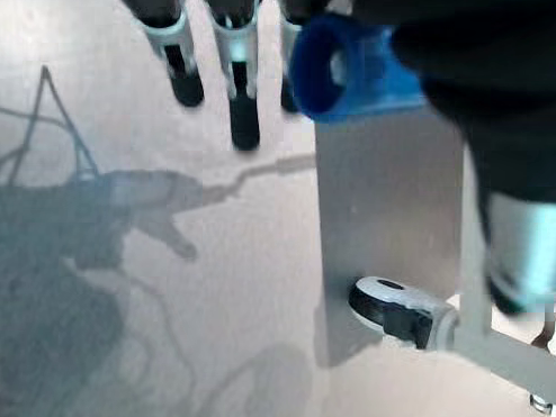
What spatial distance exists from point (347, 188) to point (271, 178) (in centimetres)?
14.1

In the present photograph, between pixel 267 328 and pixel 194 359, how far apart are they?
109 mm

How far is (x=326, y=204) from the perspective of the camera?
21.24 inches

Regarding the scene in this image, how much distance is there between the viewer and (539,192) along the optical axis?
103 mm

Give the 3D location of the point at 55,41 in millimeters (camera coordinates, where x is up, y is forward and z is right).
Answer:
(153, 334, -203)

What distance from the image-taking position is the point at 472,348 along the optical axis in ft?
1.456

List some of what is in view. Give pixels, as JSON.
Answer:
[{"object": "blue handle", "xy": [347, 70]}]

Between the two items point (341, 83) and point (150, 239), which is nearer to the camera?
point (341, 83)

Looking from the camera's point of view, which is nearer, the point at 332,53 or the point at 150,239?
the point at 332,53

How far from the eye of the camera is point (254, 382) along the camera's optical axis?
49.7 cm

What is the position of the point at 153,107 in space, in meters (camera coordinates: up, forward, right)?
(0.109, 0.390, -0.134)

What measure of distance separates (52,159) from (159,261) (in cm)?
14.9

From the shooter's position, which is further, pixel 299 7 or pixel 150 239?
pixel 150 239

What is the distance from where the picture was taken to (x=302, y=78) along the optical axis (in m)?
0.118

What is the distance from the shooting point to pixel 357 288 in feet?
1.782

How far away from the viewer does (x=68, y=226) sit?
35.8cm

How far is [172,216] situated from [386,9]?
1.225 ft

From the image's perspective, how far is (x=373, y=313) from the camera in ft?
1.647
